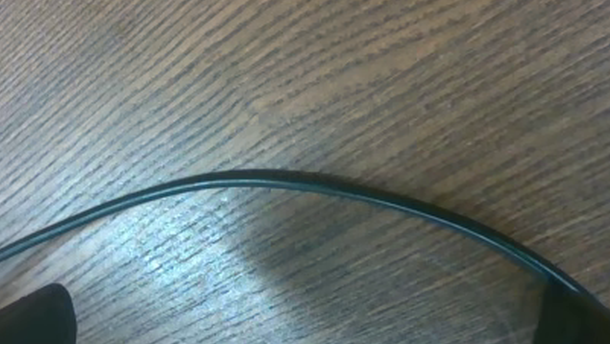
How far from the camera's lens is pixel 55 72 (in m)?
0.140

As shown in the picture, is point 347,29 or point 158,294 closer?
point 347,29

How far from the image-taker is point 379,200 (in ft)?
0.359

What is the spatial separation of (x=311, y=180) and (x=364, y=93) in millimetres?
24

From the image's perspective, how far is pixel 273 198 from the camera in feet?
0.392

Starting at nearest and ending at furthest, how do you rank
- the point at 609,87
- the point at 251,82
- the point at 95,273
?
the point at 609,87 → the point at 251,82 → the point at 95,273

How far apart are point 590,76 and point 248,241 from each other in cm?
8.3

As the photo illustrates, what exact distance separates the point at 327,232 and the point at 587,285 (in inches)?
2.13

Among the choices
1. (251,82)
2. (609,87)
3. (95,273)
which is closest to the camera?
(609,87)

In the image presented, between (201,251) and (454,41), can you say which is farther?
(201,251)

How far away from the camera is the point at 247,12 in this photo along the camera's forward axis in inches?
4.60

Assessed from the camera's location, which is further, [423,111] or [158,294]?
[158,294]

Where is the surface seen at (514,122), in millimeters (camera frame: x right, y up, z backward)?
(42, 10, -98)

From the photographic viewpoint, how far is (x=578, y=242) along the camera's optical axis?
0.317 ft

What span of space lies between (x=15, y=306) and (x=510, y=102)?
0.317ft

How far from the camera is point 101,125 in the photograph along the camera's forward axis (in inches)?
5.36

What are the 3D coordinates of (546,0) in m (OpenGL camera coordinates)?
(0.048, 0.034, -0.093)

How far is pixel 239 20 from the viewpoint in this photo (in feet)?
0.386

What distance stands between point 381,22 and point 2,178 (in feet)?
0.404

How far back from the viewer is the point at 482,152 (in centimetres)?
10.1

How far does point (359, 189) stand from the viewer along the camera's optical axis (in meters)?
0.111

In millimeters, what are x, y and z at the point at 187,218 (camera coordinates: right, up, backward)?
(-30, -12, -129)
